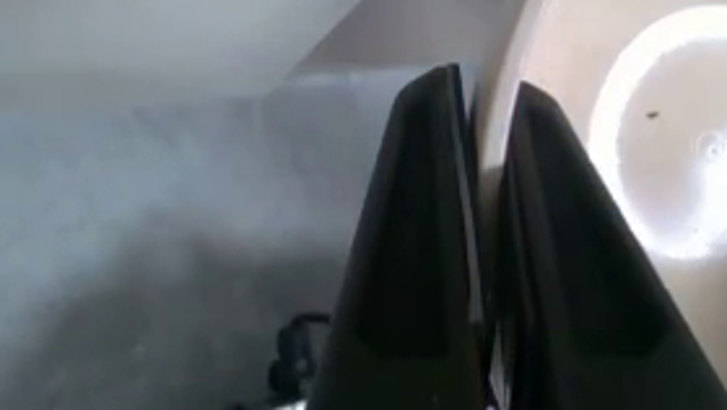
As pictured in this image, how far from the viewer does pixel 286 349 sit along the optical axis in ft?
2.049

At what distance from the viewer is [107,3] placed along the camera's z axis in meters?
0.437

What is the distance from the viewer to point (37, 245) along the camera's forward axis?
2.456ft

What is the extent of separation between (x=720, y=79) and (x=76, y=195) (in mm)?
674

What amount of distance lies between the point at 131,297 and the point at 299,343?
221 millimetres

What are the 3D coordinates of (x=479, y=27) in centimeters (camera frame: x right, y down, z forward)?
(11.0, -16.8, 78.3)

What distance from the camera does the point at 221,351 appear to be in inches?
31.42

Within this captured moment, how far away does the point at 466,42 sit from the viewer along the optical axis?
77.9cm

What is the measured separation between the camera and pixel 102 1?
0.431 metres

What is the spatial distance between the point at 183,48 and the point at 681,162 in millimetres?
421

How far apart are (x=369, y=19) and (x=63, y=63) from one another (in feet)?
0.964

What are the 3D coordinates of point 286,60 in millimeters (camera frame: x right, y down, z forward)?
(-55, -107, 623)

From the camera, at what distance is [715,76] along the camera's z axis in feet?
0.574

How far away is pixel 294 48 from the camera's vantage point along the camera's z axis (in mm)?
594

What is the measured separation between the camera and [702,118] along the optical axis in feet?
0.580

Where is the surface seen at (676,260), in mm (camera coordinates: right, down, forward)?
(68, 12, 182)
